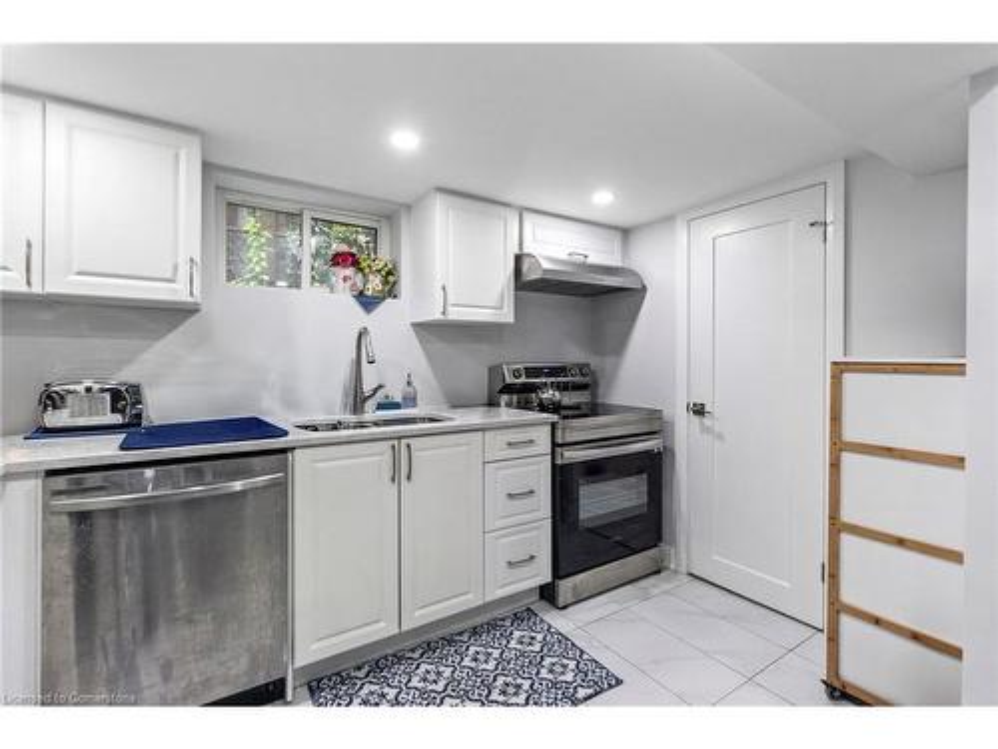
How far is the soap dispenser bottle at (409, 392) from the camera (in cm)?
269.1
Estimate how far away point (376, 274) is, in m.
2.64
